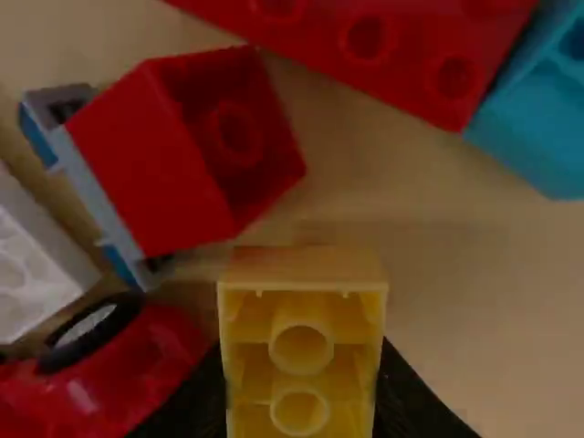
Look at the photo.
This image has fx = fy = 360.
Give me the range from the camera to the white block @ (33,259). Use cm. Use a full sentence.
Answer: The scene depth at the white block @ (33,259) is 9.0 cm.
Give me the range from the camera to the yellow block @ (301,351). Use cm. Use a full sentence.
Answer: The scene depth at the yellow block @ (301,351) is 7.4 cm.
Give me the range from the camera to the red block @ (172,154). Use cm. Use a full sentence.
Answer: The scene depth at the red block @ (172,154) is 6.6 cm.
